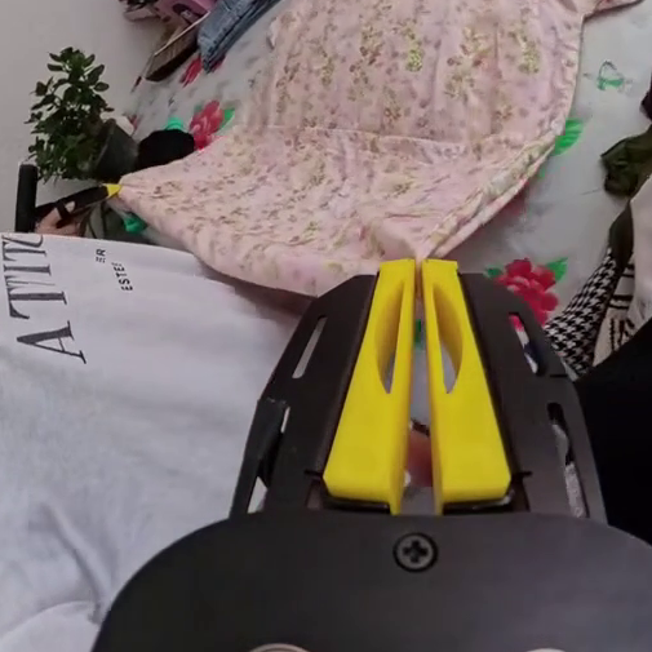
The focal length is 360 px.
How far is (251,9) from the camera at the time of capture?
31.47 inches

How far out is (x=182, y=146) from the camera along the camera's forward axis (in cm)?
87.7

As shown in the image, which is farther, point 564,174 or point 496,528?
point 564,174

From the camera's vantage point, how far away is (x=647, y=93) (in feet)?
0.843

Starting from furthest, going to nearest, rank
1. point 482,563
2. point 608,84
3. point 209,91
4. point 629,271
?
1. point 209,91
2. point 608,84
3. point 629,271
4. point 482,563

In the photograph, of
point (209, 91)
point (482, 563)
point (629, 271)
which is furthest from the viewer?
point (209, 91)

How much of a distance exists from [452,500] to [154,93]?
1.688 m

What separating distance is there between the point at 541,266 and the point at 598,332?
109 mm

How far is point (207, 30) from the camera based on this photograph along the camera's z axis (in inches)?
35.60

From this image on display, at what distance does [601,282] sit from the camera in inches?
11.33

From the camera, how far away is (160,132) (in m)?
0.886

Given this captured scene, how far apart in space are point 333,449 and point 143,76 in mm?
1864

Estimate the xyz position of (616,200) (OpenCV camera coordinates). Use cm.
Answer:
(32.3, -13.3, 30.0)

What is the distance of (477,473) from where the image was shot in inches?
2.37

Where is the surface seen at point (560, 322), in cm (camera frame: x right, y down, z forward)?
(23.2, 0.2, 31.1)

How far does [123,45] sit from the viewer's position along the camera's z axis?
3.928ft

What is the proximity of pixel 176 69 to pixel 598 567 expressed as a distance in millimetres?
1609

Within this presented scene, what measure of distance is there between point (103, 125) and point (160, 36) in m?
0.684

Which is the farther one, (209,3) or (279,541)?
(209,3)

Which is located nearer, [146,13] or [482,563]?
[482,563]

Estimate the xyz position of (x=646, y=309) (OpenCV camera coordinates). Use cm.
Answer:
(20.0, -0.3, 17.0)

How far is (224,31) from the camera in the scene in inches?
33.46

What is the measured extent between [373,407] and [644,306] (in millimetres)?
214
